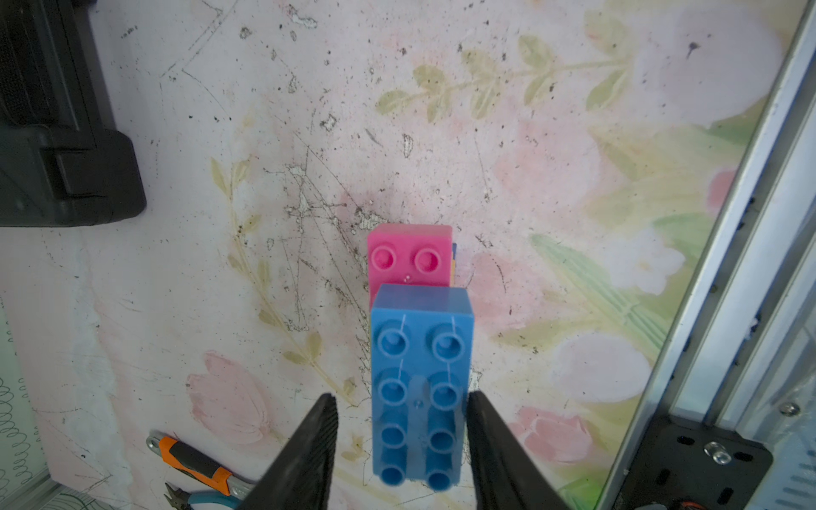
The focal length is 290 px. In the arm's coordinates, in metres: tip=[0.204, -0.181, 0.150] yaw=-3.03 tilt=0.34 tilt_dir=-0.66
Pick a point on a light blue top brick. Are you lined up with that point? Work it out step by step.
Light blue top brick: at (422, 389)
Where the gripper would land: (402, 410)
Offset right in the image ≈ 0.007 m
Offset up in the image ≈ 0.009 m
Image right, in the arm's axes = (cos(yaw), sin(yaw)) = (cos(-3.03), sin(-3.03)) = (-0.994, -0.111)
Image up, in the arm's axes = (-sin(yaw), cos(yaw)) = (0.111, -0.994)
Move = offset right × image right + offset up × image up = 0.007 × (-0.994, -0.111) + 0.009 × (0.111, -0.994) = (-0.006, -0.010) m
New position = tip + move = (0.204, -0.181) + (-0.006, -0.010) = (0.198, -0.191) m
Distance to move = √((-0.006)² + (-0.010)²) = 0.012 m
Lined up (within 0.02 m)? 0.012 < 0.02, so yes
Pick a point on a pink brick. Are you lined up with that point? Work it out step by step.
Pink brick: at (411, 258)
Where the gripper would land: (402, 410)
Offset right in the image ≈ -0.002 m
Offset up in the image ≈ 0.045 m
Image right, in the arm's axes = (cos(yaw), sin(yaw)) = (cos(-3.03), sin(-3.03)) = (-0.994, -0.111)
Image up, in the arm's axes = (-sin(yaw), cos(yaw)) = (0.111, -0.994)
Move = offset right × image right + offset up × image up = -0.002 × (-0.994, -0.111) + 0.045 × (0.111, -0.994) = (0.007, -0.045) m
New position = tip + move = (0.204, -0.181) + (0.007, -0.045) = (0.211, -0.226) m
Distance to move = √(0.007² + (-0.045)²) = 0.046 m
Lined up (within 0.02 m)? 0.046 ≥ 0.02, so no
